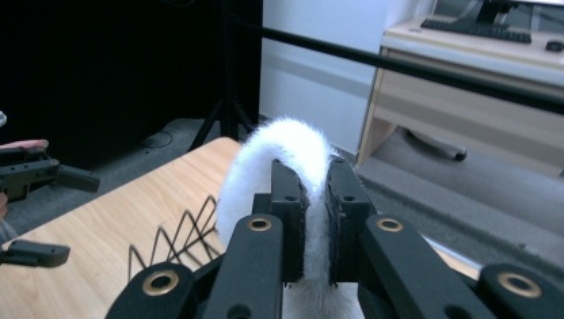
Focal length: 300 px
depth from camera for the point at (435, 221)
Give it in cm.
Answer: Estimated at 137.5 centimetres.
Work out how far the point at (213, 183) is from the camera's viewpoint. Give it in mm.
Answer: Looks like 623 millimetres.
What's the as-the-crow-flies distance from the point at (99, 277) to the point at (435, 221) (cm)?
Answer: Approximately 137.1 centimetres.
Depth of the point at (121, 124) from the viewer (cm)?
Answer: I'd say 156.8 centimetres.
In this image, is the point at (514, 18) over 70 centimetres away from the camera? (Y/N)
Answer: Y.
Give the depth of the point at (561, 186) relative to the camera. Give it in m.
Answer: About 1.625 metres.
